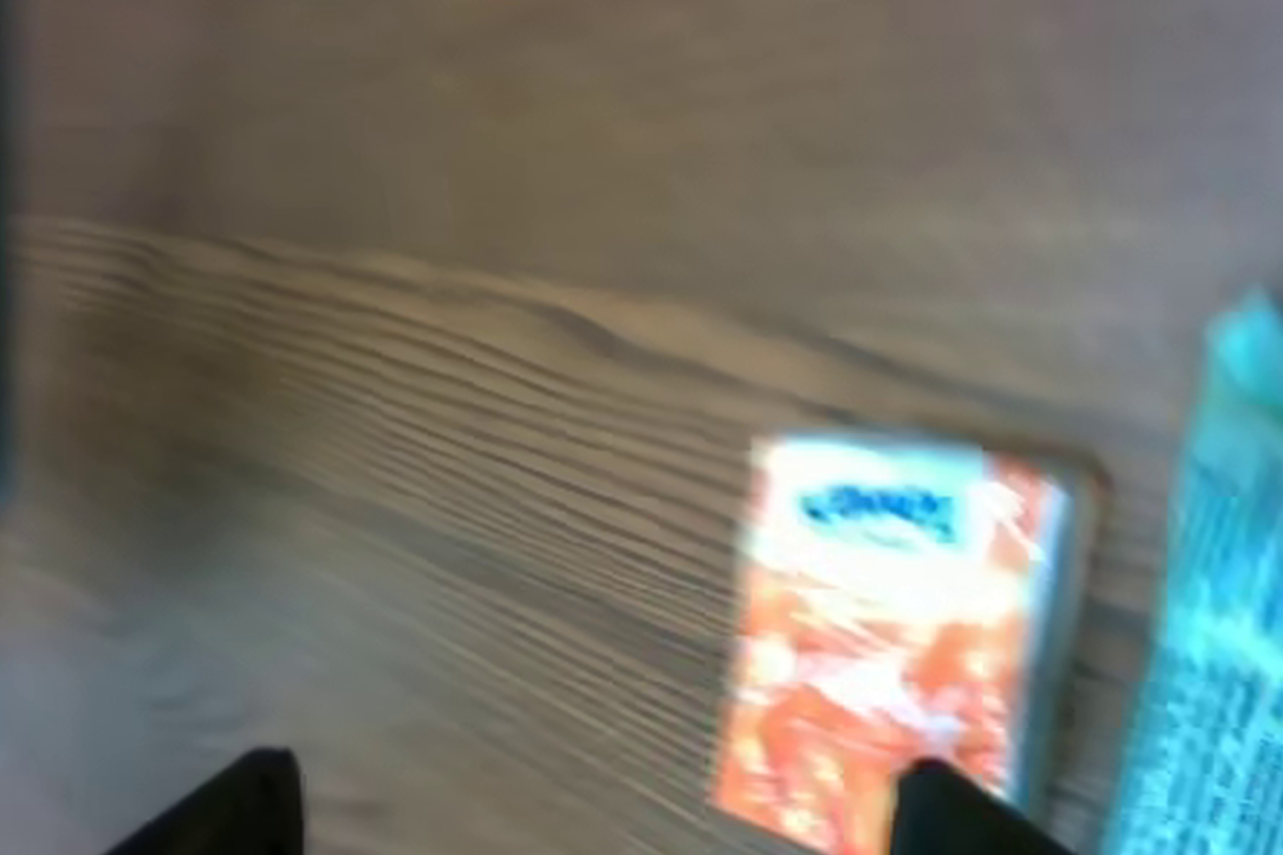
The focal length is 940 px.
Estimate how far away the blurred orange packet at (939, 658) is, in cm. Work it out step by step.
Physical span ≈ 5.4 cm
Opposite edges: (736, 628), (1062, 677)
Span in the image = √((1062 − 736)² + (677 − 628)²) = 330 px
Distance from the camera = focal length × physical span ÷ span in the image = 940 × 5.4 ÷ 330 = 15.4 cm
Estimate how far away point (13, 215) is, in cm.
43.9
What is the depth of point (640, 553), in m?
0.219
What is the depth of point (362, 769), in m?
0.294
